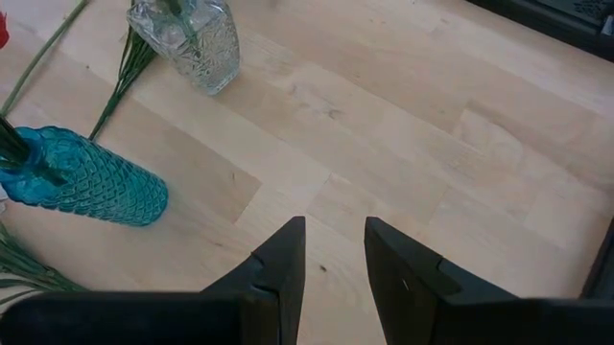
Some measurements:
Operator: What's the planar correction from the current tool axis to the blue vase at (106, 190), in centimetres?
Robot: left by 16.0 centimetres / down by 3.5 centimetres
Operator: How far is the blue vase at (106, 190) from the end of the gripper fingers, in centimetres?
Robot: ~19.7 centimetres
